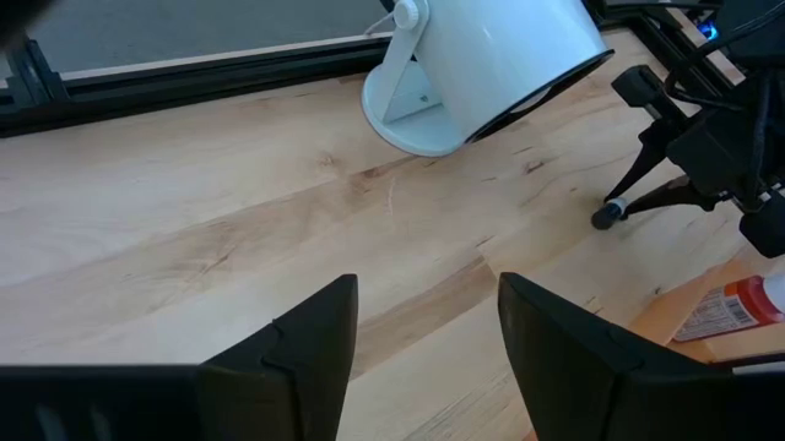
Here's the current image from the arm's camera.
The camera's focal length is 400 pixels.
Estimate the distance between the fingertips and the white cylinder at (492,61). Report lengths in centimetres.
17.3 cm

